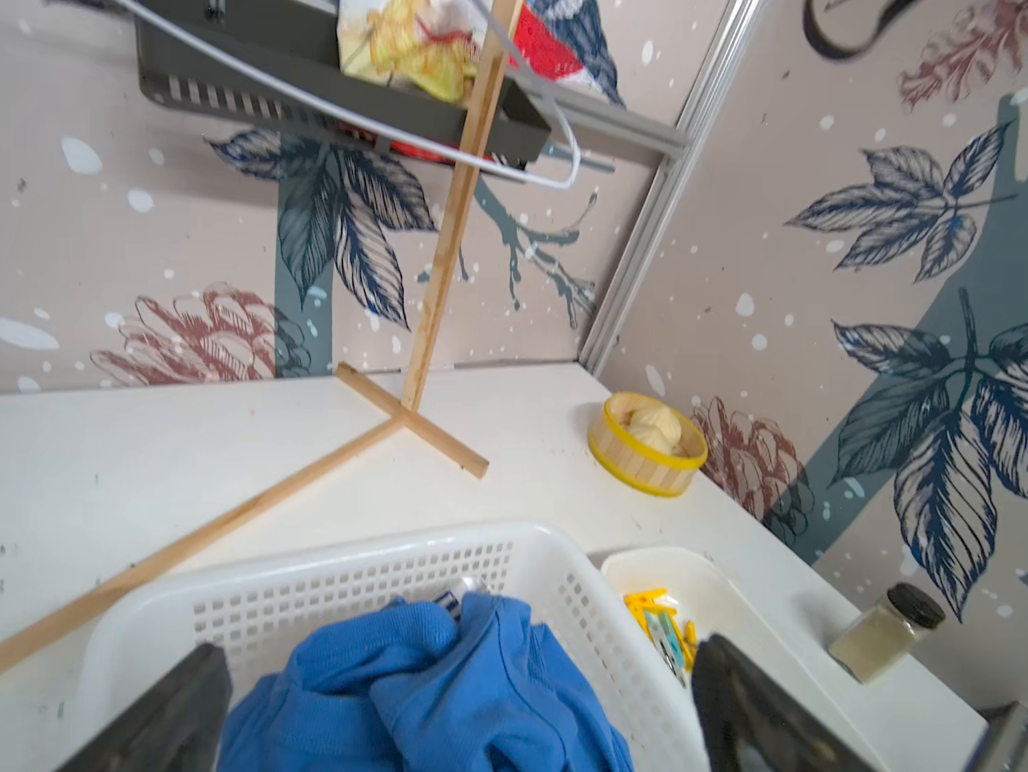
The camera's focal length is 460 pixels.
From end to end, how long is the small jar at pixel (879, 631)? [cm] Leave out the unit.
11.2

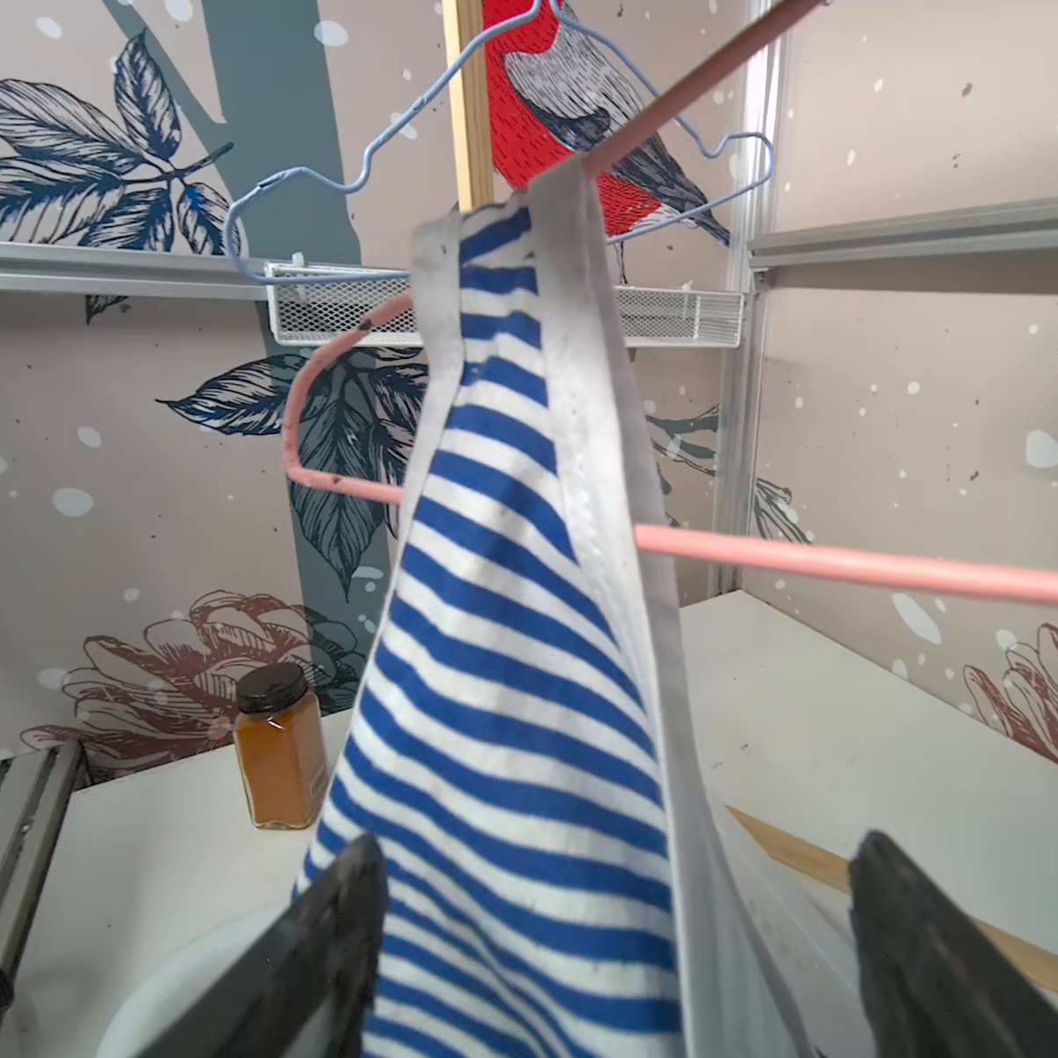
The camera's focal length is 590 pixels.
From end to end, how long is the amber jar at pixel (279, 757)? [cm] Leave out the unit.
11.3

